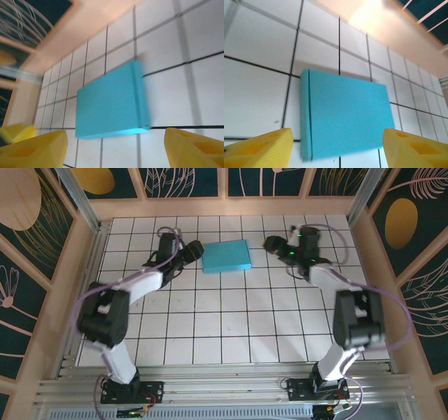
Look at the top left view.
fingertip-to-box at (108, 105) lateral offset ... 9 millimetres to the left.
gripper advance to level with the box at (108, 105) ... 171 millimetres.
